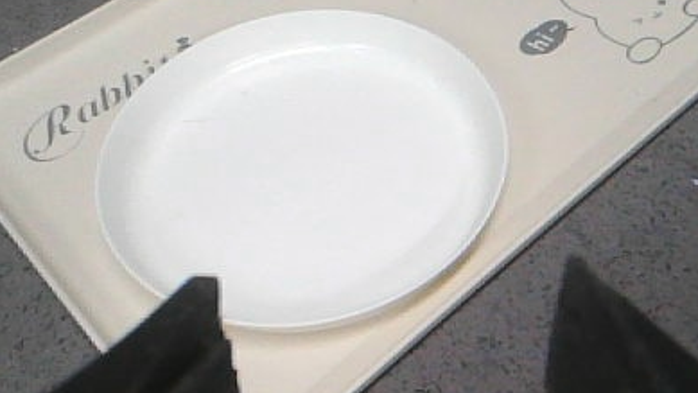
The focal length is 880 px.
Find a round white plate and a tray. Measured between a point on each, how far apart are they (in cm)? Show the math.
Round white plate: pixel (313, 160), depth ~ 40.7 cm
Tray: pixel (600, 11), depth ~ 46.5 cm
Difference across the image ~ 16.5 cm
Depth difference = 46.5 - 40.7 = 5.8 cm
Straight-line distance = sqrt(difference across the image**2 + depth difference**2) = sqrt(16.5**2 + 5.8**2) = 17.5 cm
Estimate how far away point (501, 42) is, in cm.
45.6
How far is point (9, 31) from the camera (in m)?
0.494
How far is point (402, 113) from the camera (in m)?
0.421
